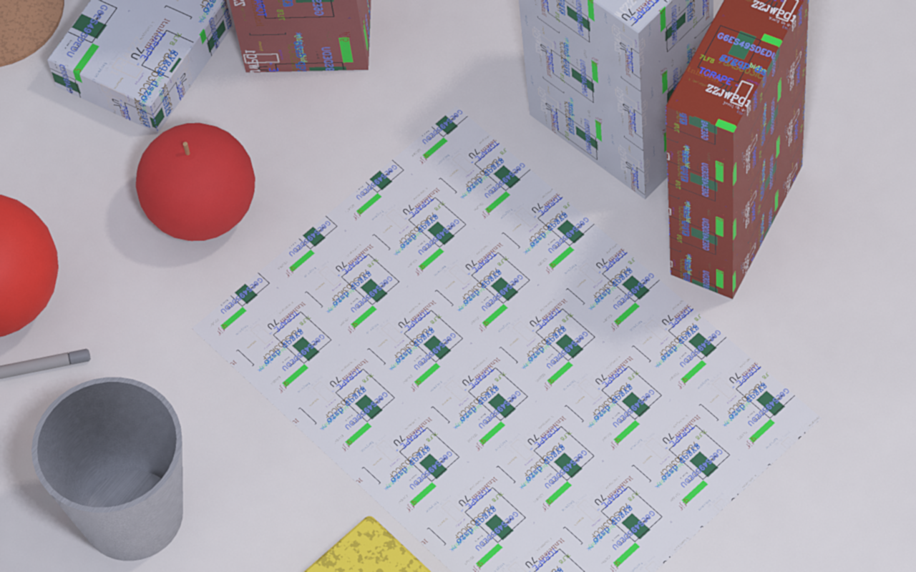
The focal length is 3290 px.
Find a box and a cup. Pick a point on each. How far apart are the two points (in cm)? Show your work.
Box: pixel (735, 139), depth ≈ 172.6 cm
Cup: pixel (114, 465), depth ≈ 183.6 cm
Gap in the image plane ≈ 38.2 cm
Depth gap = 183.6 - 172.6 = 11.0 cm
Total distance = √(gap in the image plane² + depth gap²) = √(38.2² + 11.0²) = 39.8 cm
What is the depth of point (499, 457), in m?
1.83
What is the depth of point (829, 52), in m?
1.95
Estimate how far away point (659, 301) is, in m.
1.88
